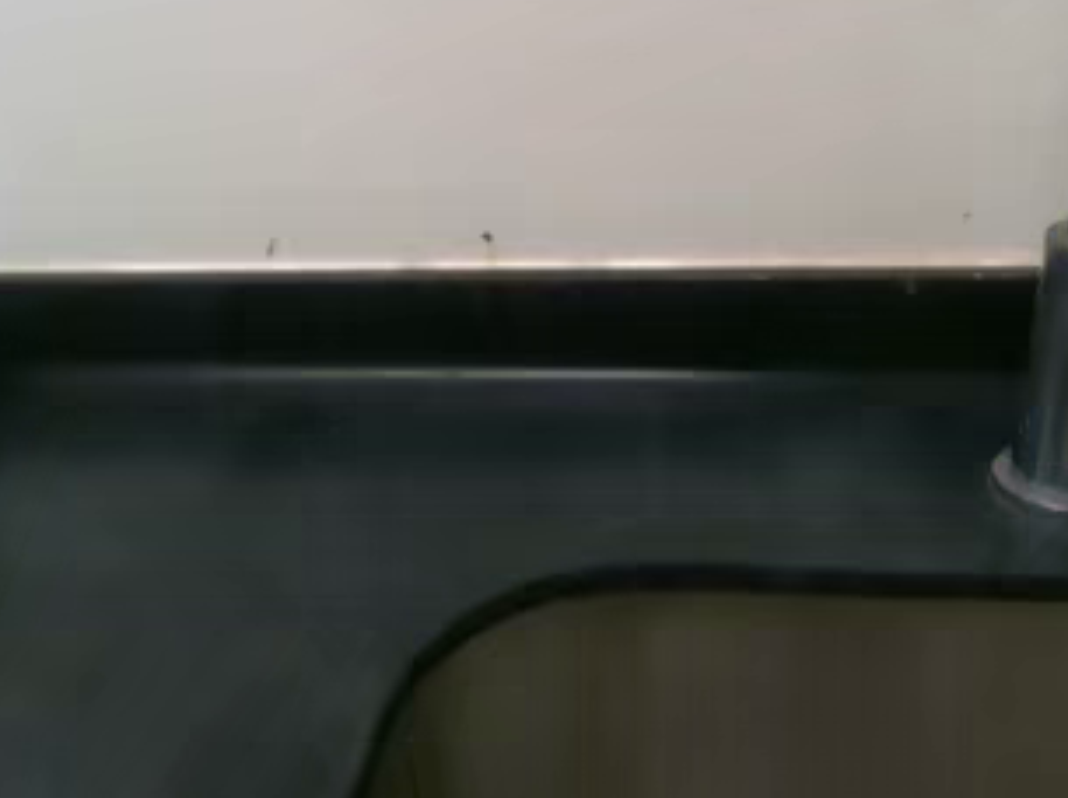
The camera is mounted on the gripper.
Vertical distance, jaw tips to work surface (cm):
16
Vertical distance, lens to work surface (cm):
24
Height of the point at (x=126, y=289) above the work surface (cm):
4
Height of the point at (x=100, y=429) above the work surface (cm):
0
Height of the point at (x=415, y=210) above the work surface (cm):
7
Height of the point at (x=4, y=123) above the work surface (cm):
12
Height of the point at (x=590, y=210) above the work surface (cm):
7
